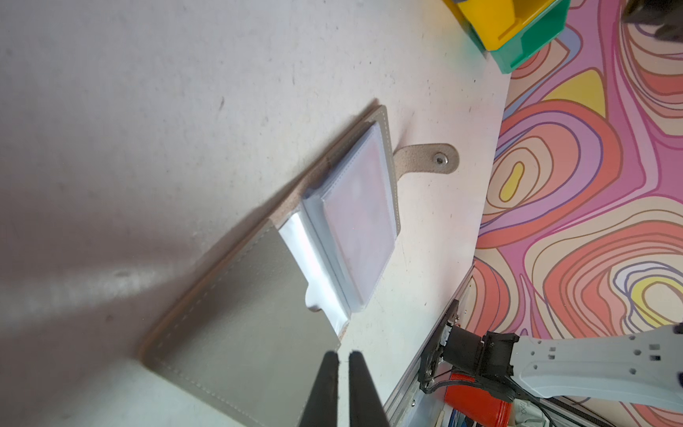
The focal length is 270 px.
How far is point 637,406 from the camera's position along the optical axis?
22.63 inches

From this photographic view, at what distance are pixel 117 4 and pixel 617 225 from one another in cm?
79.9

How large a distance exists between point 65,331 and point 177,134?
55mm

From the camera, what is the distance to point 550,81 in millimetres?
581

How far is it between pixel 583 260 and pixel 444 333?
0.395 metres

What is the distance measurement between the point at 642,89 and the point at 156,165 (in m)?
0.788

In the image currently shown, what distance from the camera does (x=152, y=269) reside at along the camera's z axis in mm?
81

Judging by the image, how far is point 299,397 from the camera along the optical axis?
0.146 meters

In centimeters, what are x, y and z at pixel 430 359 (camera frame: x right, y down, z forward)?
(14.7, 22.4, 43.0)

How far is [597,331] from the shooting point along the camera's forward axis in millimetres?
592

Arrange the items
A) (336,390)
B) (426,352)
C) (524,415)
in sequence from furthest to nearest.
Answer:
1. (524,415)
2. (426,352)
3. (336,390)

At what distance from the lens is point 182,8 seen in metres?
0.073

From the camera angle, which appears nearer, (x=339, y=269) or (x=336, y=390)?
(x=336, y=390)

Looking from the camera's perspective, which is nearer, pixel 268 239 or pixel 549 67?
pixel 268 239

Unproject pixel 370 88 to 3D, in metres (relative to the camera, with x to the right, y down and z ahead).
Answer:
(0.017, -0.067, 0.153)

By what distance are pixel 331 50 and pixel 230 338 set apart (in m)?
0.122

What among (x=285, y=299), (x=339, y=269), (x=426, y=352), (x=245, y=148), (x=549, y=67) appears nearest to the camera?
(x=245, y=148)

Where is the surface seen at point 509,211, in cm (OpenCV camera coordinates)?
(42.2, -0.5, 66.1)

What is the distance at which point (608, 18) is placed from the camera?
51.8cm

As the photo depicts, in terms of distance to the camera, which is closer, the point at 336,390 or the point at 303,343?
the point at 336,390

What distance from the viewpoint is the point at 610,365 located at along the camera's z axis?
0.915ft

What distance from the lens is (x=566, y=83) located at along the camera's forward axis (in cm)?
56.6

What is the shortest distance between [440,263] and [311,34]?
35.3cm
